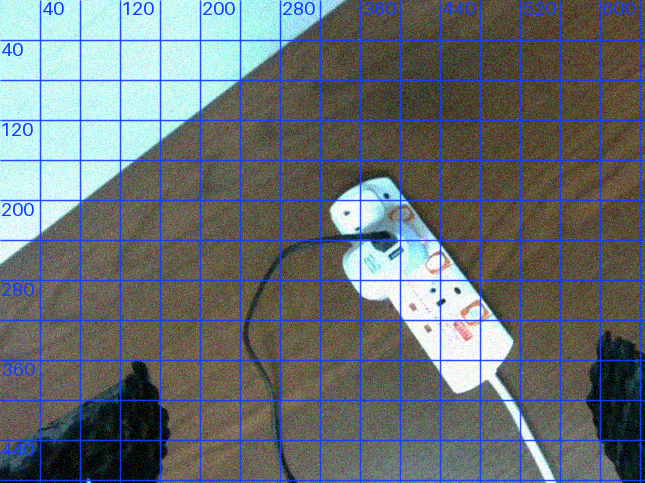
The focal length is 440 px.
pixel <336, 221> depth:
416 millimetres
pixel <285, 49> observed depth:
515 millimetres
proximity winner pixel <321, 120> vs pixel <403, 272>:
pixel <403, 272>
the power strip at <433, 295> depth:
373 millimetres
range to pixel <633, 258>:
352 millimetres
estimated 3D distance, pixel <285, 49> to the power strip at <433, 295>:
338 millimetres
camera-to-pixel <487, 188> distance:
407 millimetres
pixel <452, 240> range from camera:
407 millimetres
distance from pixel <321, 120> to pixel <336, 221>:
130 millimetres
